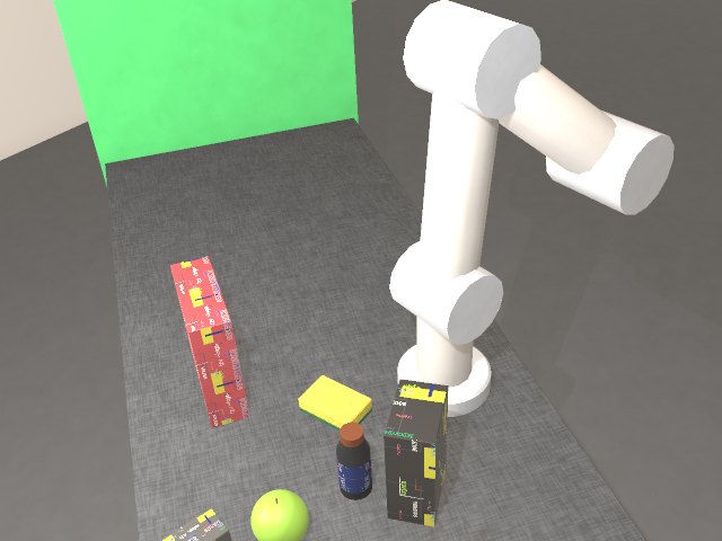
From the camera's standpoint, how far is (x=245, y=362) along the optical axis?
4.065ft

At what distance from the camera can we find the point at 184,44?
1.686 meters

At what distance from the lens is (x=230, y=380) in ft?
3.578

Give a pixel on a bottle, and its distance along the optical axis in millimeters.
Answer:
(353,462), 974 millimeters

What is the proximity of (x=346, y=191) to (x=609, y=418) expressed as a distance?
1.093m

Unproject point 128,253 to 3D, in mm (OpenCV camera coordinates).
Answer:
(-450, -34, 1497)

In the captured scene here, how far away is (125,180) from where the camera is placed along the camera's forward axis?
172.0 cm

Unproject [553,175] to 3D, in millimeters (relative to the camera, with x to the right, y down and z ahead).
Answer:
(250, -124, 1008)

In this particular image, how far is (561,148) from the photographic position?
0.926 metres

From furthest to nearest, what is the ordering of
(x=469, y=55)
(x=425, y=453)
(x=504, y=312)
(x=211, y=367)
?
(x=504, y=312)
(x=211, y=367)
(x=425, y=453)
(x=469, y=55)

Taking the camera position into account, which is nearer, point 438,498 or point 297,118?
point 438,498

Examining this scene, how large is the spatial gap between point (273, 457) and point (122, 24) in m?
1.019

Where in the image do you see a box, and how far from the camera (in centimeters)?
(416, 451), 90.1 centimeters

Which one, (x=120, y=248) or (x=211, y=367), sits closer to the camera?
(x=211, y=367)

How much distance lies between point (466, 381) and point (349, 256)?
1.349 feet

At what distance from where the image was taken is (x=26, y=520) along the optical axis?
79.56 inches

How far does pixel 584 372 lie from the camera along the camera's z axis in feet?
7.692

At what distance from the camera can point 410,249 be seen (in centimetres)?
106.4

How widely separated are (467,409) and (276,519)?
1.090 ft

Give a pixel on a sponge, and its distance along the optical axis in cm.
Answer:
(335,404), 112.4 cm
